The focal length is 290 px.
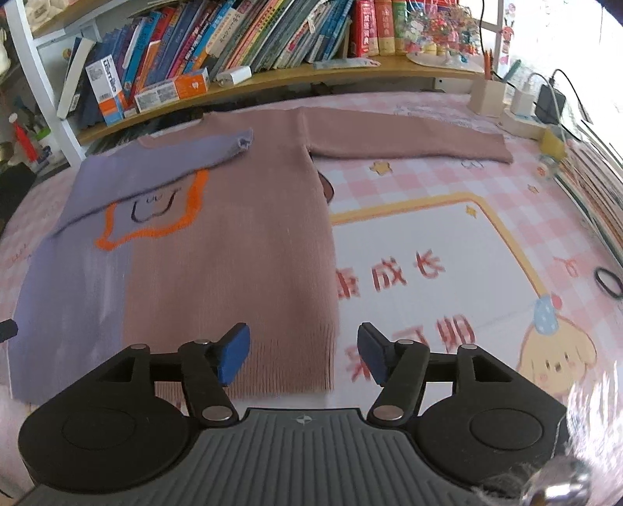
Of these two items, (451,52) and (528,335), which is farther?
(451,52)

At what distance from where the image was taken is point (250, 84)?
445 mm

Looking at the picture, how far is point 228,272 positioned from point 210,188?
0.12 metres

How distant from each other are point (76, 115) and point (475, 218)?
0.73m

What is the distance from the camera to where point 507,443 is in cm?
3.8

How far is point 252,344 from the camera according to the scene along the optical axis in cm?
18.9

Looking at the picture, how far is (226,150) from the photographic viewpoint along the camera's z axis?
1.116 feet

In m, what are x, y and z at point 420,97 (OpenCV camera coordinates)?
(0.213, -0.295, 0.436)

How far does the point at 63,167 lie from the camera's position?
1.606 feet

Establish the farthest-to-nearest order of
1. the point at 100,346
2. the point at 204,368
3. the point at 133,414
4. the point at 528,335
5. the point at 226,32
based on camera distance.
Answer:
the point at 226,32 → the point at 100,346 → the point at 528,335 → the point at 204,368 → the point at 133,414

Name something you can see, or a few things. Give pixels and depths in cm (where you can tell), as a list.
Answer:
- pink sleeve [409,136]: 33.4 cm
- black ring [608,283]
- two-colour knit sweater [234,249]: 23.9 cm

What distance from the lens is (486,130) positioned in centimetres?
35.6

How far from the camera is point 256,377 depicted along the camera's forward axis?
175 millimetres

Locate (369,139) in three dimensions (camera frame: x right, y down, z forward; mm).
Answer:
(83, -149, 333)

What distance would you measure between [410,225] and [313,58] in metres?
0.44

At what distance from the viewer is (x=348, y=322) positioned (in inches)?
7.86

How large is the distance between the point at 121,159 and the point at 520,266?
0.54 metres

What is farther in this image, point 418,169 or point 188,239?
point 418,169
